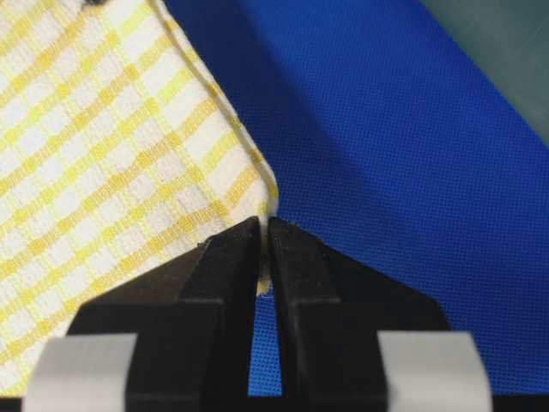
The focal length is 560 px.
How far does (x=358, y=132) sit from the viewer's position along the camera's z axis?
23.4cm

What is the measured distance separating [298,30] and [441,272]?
123mm

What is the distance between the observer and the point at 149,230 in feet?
0.631

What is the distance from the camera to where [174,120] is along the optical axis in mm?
196

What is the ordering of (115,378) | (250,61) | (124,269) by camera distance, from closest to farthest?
(115,378), (124,269), (250,61)

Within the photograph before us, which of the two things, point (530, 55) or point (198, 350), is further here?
point (530, 55)

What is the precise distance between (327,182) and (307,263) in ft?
0.407

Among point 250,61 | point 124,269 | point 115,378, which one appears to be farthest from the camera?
point 250,61

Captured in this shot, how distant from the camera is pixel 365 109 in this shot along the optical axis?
0.779 feet

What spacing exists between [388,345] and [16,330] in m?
0.161

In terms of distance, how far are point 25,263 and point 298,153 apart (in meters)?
0.113

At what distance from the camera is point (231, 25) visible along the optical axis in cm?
25.3

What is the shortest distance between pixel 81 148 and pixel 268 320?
0.094 metres

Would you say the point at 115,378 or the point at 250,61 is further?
the point at 250,61

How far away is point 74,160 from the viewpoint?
20.1 cm

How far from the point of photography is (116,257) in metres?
0.193

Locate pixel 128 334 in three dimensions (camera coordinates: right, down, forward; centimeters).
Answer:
(-1.9, 1.6, 7.5)

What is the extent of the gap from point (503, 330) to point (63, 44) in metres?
0.196

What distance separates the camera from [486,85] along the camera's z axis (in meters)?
0.236

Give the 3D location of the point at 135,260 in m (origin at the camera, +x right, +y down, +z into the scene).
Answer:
(-0.046, 0.016, 0.192)

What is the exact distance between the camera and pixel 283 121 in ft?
0.778

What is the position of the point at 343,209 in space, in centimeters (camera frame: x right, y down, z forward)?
(2.9, -0.2, 22.5)
